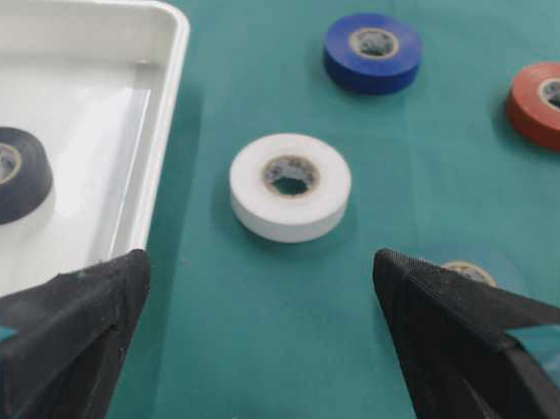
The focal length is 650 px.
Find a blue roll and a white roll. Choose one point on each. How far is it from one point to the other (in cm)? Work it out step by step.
Blue roll: at (372, 51), depth ≈ 49.3 cm
White roll: at (289, 177), depth ≈ 42.3 cm
Difference across the image ≈ 12.3 cm
Depth difference = 49.3 - 42.3 = 7.0 cm
Distance = sqrt(difference across the image^2 + depth difference^2) = sqrt(12.3^2 + 7.0^2) = 14.2 cm
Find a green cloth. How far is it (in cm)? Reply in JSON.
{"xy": [261, 354], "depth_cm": 35.1}
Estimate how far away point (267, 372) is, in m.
0.345
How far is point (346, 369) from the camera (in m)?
0.348
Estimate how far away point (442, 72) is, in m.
0.497
